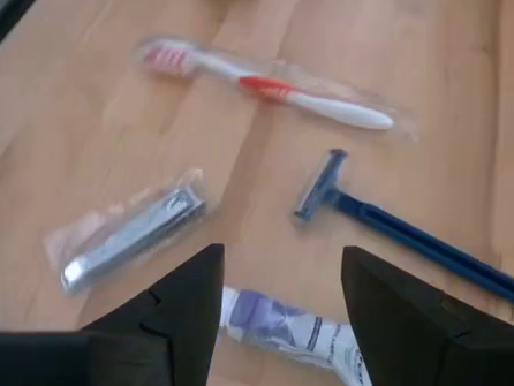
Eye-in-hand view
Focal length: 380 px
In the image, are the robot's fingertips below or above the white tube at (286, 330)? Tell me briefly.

The robot's fingertips appear above the white tube at (286, 330) in the image.

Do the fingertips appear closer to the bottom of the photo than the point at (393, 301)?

No.

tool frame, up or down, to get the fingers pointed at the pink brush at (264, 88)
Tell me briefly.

It's up.

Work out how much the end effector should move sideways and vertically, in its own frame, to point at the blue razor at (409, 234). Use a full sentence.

It's 7 cm right and 3 cm down in the gripper's frame.

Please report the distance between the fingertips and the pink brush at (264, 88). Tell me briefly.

Around 15 cm to the pink brush at (264, 88).

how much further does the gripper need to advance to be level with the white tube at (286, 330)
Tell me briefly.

3 cm in the pointing direction.

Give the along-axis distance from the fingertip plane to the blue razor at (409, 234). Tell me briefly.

Still 7 cm.

